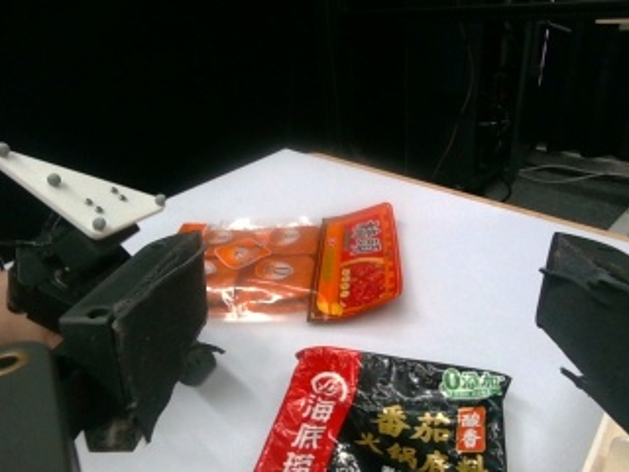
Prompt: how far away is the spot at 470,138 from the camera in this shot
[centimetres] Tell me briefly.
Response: The spot at 470,138 has a depth from the camera of 162.3 cm.

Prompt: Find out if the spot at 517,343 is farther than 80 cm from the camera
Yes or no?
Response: no

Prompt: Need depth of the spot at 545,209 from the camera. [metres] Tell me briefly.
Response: The spot at 545,209 lies at roughly 1.684 m from the camera.

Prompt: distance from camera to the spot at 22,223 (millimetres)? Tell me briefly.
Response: The distance between the lens and the spot at 22,223 is 1086 mm.

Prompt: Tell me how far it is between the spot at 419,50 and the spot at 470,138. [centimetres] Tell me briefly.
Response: The estimated distance from the spot at 470,138 to the spot at 419,50 is 39.4 cm.

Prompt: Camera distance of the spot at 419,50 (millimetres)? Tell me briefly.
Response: The range from the camera to the spot at 419,50 is 1456 mm.

